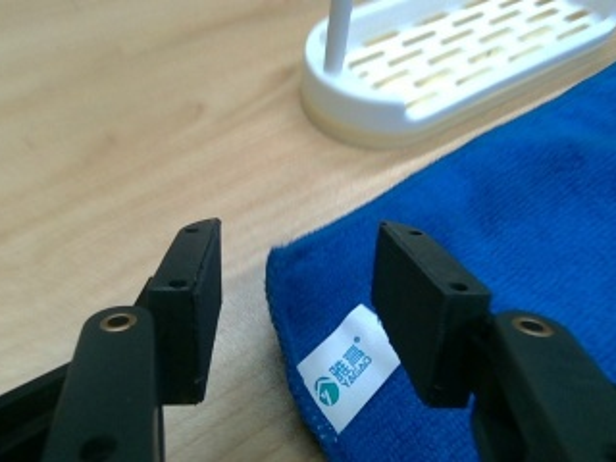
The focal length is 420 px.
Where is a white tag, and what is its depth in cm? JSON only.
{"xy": [349, 364], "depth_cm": 12.5}
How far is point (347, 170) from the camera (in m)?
0.172
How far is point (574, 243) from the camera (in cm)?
14.7
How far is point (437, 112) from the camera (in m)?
0.170
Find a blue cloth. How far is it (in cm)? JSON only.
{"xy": [539, 205], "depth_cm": 15.6}
